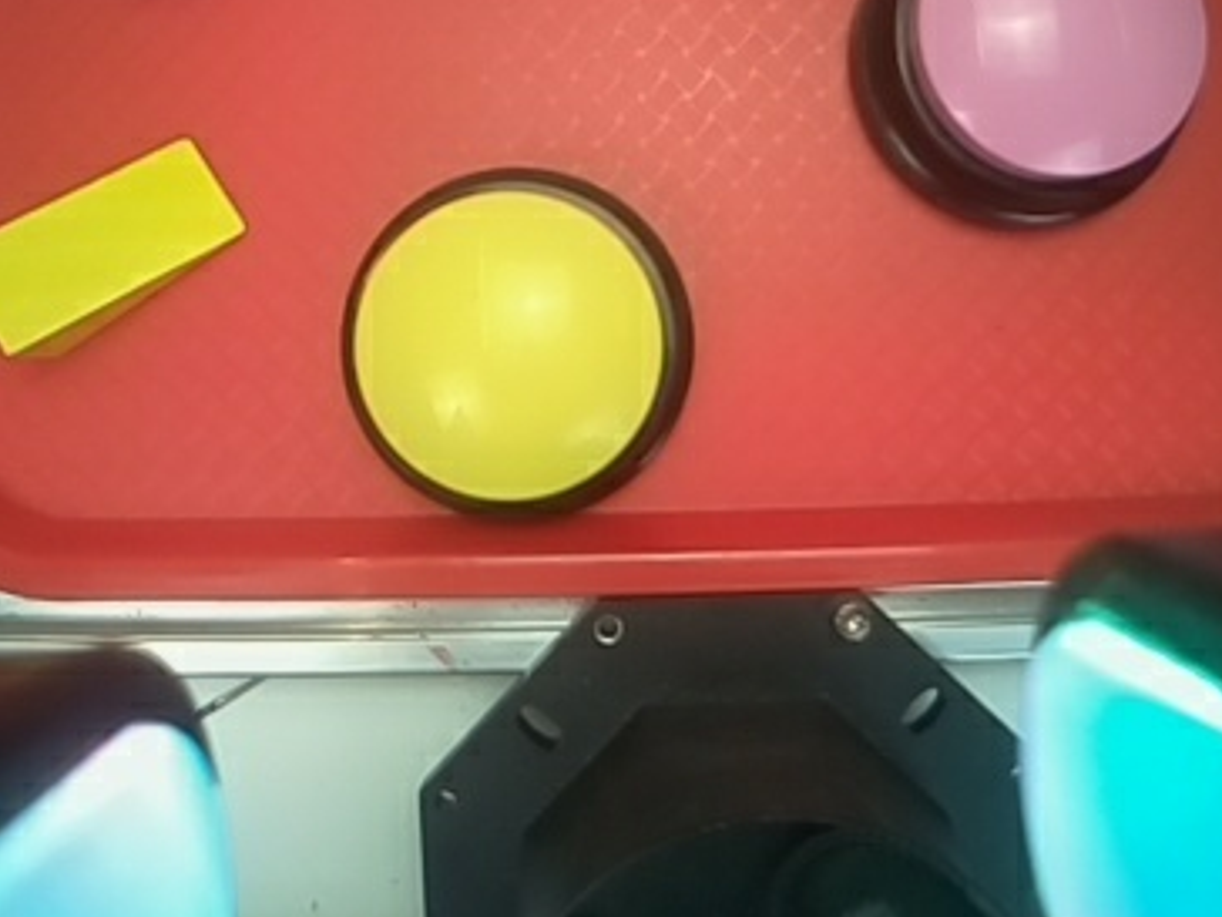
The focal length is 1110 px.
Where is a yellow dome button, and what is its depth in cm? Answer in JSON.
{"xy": [515, 334], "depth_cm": 25.1}
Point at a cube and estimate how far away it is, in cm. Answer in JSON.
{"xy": [102, 243], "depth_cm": 27.3}
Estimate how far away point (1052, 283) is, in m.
0.297
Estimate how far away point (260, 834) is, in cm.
28.7
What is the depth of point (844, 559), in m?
0.280
